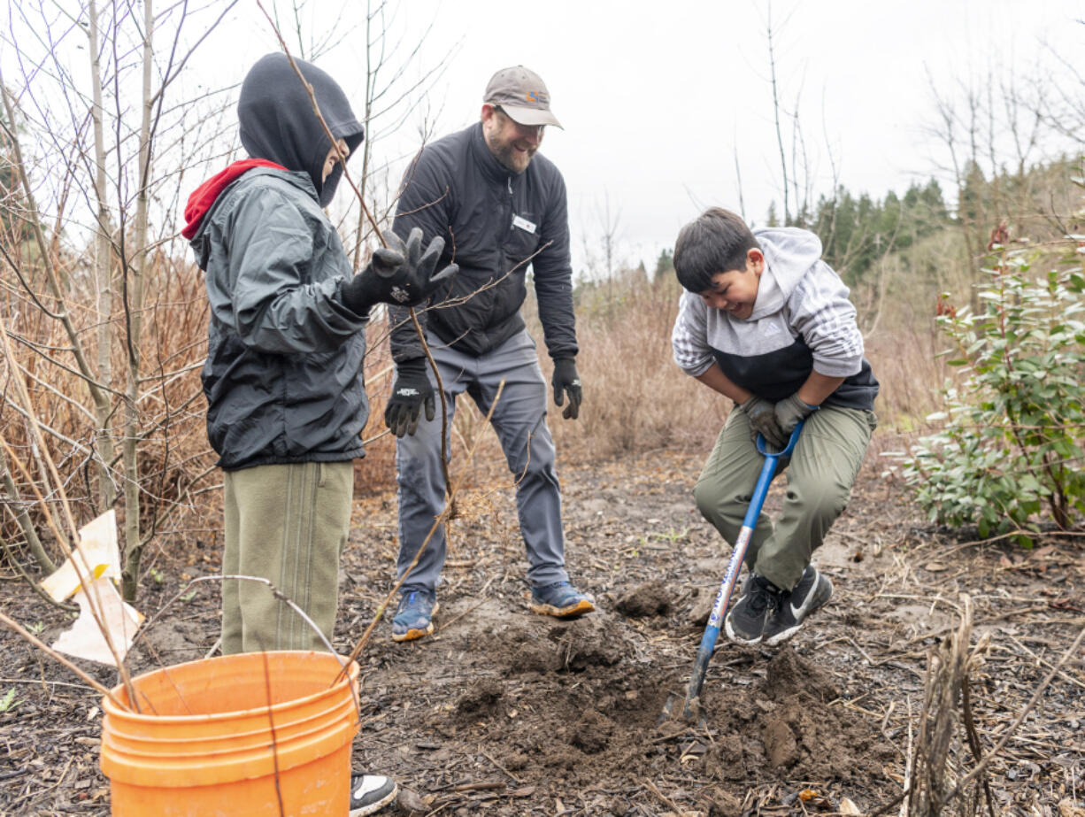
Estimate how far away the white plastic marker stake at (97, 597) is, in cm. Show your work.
Endpoints: (80, 528), (117, 664)
Physical size ≈ 25.7 cm
Size in the image = √((117 − 80)² + (664 − 528)²) = 141 px
Focal length ≈ 800 px
Depth = focal length × physical size ÷ size in the image = 800 × 25.7 ÷ 141 = 145.8 cm
